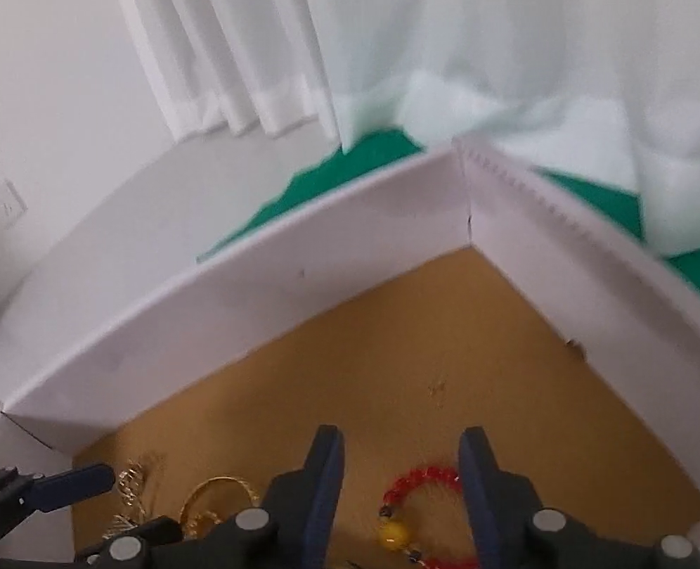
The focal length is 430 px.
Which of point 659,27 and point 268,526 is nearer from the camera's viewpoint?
point 268,526

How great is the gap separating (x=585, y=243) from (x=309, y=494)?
19.8 cm

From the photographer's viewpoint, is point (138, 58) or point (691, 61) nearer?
point (691, 61)

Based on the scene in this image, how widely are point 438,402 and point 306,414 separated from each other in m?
0.094

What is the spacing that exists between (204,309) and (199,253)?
246 mm

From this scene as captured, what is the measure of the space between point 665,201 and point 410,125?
335mm

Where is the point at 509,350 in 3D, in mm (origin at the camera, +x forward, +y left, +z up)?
(280, -109, -45)

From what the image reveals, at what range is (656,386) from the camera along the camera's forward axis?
7.36 inches

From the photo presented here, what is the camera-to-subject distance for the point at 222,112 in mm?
861

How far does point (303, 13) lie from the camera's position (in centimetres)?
49.1

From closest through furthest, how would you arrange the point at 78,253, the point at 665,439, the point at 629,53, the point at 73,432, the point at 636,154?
1. the point at 665,439
2. the point at 629,53
3. the point at 636,154
4. the point at 73,432
5. the point at 78,253

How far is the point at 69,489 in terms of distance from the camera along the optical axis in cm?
18.1

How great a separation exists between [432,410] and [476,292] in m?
0.105

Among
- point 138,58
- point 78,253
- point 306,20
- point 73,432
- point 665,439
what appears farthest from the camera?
point 138,58

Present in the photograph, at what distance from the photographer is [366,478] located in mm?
249

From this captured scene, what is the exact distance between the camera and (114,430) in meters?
0.342

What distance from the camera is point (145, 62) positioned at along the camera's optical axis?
80.7 cm

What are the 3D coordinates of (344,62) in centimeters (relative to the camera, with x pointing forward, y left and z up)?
(47.9, 1.4, 27.2)

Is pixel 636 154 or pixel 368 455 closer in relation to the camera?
pixel 368 455

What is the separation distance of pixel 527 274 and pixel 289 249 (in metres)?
0.171

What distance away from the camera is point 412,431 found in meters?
0.261

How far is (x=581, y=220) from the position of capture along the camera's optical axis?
212 mm

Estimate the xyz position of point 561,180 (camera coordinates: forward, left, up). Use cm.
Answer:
(38.6, -20.8, 10.8)
